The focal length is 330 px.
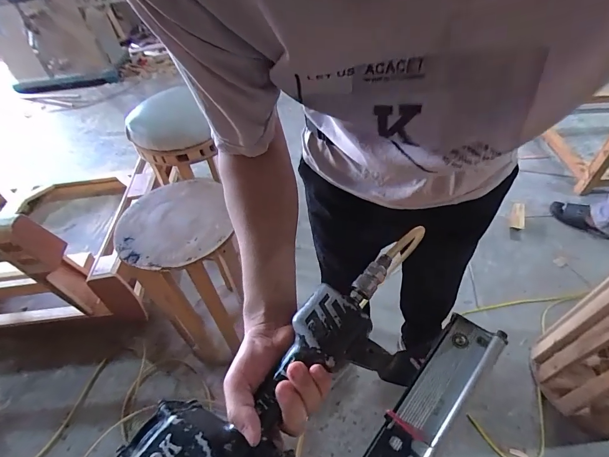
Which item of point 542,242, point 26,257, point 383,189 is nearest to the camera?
point 383,189

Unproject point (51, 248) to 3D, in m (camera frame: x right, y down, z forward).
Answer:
(-0.706, 0.055, 0.920)

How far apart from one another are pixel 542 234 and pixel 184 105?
1.50m

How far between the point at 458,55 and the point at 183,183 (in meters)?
0.84

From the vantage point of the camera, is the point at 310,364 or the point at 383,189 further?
the point at 383,189

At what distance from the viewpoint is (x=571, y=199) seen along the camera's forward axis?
1.57m

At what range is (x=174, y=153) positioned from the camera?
104.3cm

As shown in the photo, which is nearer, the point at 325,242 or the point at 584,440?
the point at 325,242

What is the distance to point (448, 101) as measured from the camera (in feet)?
0.89

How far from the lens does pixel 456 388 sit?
0.27 m

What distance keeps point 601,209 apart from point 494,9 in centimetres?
161.6

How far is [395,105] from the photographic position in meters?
0.29

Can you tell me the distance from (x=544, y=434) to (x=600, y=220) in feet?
3.07

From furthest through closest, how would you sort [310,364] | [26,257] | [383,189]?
[26,257] → [383,189] → [310,364]

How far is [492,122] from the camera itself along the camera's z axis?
264 mm

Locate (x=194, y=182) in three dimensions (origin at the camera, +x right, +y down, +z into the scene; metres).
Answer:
(-0.319, -0.135, 0.957)

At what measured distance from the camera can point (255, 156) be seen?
0.37 metres

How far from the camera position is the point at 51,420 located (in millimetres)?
1021

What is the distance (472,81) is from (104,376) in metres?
1.33

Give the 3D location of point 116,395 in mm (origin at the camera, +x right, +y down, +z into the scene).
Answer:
(-626, 555, 1099)

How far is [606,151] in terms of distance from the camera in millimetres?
1400

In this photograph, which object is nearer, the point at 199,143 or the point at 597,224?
the point at 199,143

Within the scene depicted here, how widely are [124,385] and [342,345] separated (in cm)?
113.7
